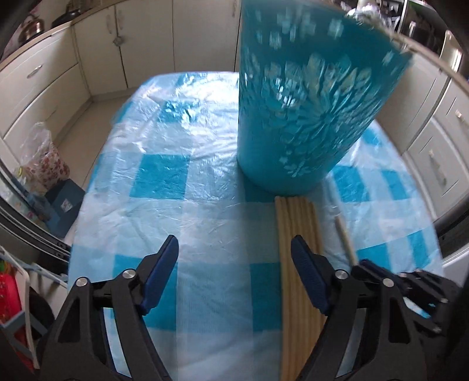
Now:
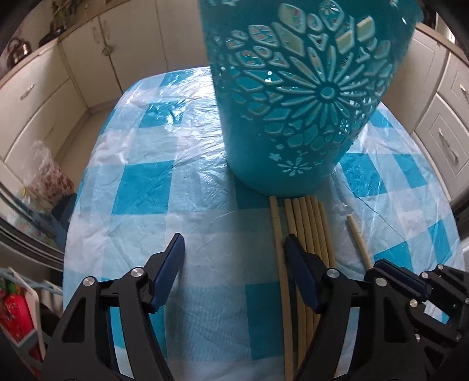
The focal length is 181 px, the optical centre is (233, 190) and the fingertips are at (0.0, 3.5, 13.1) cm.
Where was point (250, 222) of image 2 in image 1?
[255, 212]
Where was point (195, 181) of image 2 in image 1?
[210, 175]
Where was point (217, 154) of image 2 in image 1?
[229, 154]
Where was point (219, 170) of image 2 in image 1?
[231, 168]
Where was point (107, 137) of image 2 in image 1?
[125, 126]
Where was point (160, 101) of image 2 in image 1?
[176, 100]
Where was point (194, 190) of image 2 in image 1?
[209, 182]
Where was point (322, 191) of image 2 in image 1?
[315, 193]
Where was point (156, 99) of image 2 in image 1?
[172, 97]
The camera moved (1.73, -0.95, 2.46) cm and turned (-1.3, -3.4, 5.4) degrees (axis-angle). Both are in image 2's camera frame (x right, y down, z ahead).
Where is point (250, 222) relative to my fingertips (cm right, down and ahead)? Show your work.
In image 1: (255, 212)
Lens distortion: small
With the camera's turn undone = (255, 212) rotated by (1.3, 3.4, -5.4) degrees = (268, 205)
Parallax in x = 268 - 250 = 18 px
Pixels from centre = 268 - 233 = 35 px
Depth = (focal length · move right - pixels from centre · move ahead) / parallax = (181 · 1.73 - 35 · 2.46) / 18 = (313.13 - 86.1) / 18 = 227.03 / 18 = 12.6 cm
Right of the camera = (x - centre x) · depth / focal length = (250 - 233) · 12.6 / 181 = 1.2 cm
Down from the camera = (y - centre y) · depth / focal length = (222 - 190) · 12.6 / 181 = 2.2 cm
Offset = (right, down, depth) - fingertips = (1.2, 2.2, 12.6) - (0.0, 3.5, 13.1) = (1.2, -1.3, -0.5) cm
If I closed now, would that point be between the fingertips? maybe
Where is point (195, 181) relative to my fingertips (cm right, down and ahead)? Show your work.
In image 1: (210, 175)
Lens distortion: small
With the camera's turn undone = (210, 175) rotated by (1.3, 3.4, -5.4) degrees = (219, 173)
Parallax in x = 219 - 195 = 24 px
Pixels from centre = 219 - 233 = -14 px
Depth = (focal length · move right - pixels from centre · move ahead) / parallax = (181 · 1.73 - (-14) · 2.46) / 24 = (313.13 - (-34.44)) / 24 = 347.57 / 24 = 14.5 cm
Right of the camera = (x - centre x) · depth / focal length = (195 - 233) · 14.5 / 181 = -3.0 cm
Down from the camera = (y - centre y) · depth / focal length = (181 - 190) · 14.5 / 181 = -0.7 cm
Offset = (right, down, depth) - fingertips = (-3.0, -0.7, 14.5) - (0.0, 3.5, 13.1) = (-3.0, -4.2, 1.4) cm
If I closed now, would that point be between the fingertips? no
